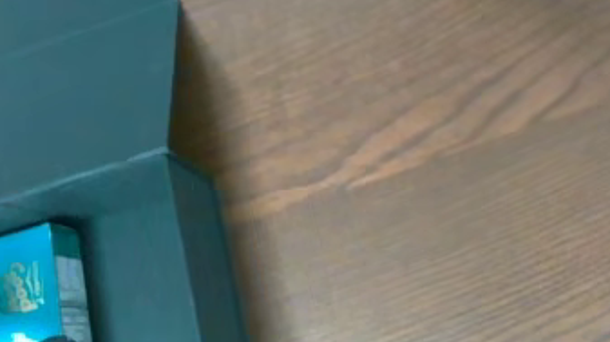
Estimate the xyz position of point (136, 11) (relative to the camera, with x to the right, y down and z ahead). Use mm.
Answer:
(-144, -138, 520)

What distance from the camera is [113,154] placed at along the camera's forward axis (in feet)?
1.313

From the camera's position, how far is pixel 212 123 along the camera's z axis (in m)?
0.480

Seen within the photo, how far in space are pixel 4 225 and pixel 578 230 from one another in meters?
0.407

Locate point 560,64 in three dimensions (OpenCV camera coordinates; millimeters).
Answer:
(192, -80, 424)

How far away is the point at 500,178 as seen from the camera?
1.360 feet

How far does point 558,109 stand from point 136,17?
0.353 metres

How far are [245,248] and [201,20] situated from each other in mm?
198

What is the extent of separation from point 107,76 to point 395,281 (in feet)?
0.878

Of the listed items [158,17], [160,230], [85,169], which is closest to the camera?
[85,169]

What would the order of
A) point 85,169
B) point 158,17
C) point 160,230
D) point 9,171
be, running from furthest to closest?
1. point 158,17
2. point 160,230
3. point 9,171
4. point 85,169

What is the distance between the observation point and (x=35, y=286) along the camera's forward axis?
0.430m

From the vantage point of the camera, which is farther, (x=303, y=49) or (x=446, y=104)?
(x=303, y=49)

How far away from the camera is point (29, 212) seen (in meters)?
0.431

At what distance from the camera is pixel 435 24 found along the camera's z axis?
454 millimetres

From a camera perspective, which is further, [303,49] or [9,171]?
[303,49]

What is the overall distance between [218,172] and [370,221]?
12.6 centimetres

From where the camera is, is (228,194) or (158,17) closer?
(228,194)

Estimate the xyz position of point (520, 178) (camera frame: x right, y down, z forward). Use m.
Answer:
(0.156, 0.005, 0.411)

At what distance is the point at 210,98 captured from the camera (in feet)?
1.592

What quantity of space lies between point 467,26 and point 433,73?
47mm

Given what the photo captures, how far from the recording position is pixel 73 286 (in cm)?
44.4

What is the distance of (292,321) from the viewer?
1.401 feet
